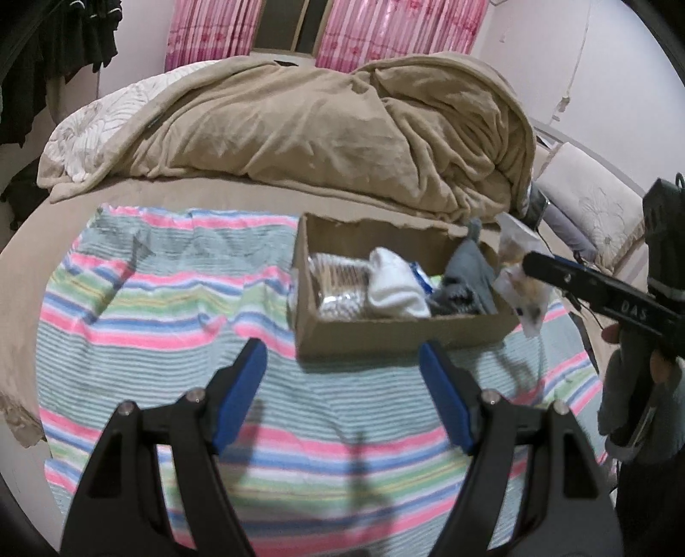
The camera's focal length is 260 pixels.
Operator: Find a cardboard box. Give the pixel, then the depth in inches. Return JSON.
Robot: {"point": [397, 332], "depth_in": 7.6}
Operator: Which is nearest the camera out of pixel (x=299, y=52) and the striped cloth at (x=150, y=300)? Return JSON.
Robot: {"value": "striped cloth at (x=150, y=300)"}
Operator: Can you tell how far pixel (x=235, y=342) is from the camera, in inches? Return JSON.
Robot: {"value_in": 6.9}
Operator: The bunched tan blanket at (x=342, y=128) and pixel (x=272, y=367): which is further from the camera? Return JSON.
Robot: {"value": "bunched tan blanket at (x=342, y=128)"}
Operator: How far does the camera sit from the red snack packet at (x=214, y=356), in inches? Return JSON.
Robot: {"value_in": null}
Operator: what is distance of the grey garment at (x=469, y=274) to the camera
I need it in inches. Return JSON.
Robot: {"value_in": 9.8}
